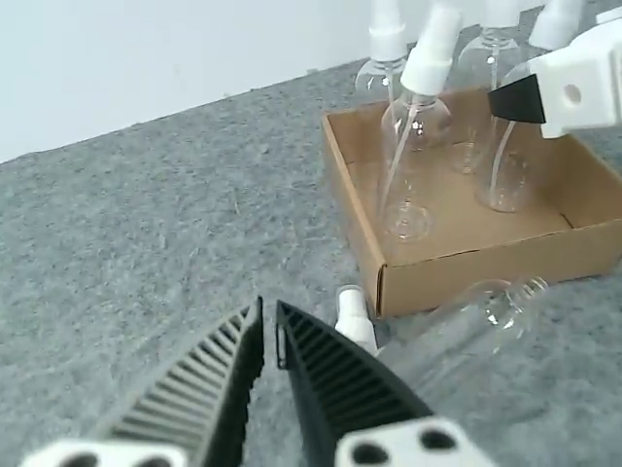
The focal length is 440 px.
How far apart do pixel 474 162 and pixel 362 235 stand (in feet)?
0.534

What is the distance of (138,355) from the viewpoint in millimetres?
285

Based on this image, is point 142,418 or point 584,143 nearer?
point 142,418

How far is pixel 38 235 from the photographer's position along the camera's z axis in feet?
1.231

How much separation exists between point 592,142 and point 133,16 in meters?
0.445

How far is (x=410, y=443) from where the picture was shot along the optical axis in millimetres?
74

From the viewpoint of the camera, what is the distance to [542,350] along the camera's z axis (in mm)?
258

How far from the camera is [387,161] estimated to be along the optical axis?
0.996 ft

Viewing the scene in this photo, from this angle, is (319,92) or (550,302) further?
(319,92)

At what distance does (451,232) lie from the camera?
0.336 metres

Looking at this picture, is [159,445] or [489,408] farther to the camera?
[489,408]

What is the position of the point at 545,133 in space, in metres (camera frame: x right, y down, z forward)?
(0.119, -0.053, 0.223)

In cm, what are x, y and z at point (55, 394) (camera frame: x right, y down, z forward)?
(-15.6, 9.6, 27.0)

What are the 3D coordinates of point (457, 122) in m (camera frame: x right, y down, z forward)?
(0.132, -0.103, 0.392)

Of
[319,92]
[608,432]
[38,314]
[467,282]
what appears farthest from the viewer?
[319,92]

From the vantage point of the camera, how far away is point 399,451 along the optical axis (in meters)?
0.072

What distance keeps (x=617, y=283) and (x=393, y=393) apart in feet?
0.879

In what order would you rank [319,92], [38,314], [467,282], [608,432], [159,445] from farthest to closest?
[319,92], [38,314], [467,282], [608,432], [159,445]

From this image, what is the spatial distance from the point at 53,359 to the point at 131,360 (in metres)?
0.054

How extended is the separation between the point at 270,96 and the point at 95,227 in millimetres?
245

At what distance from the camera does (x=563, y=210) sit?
33.0cm

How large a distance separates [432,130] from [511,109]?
51 millimetres

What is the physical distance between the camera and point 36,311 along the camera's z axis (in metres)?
0.318
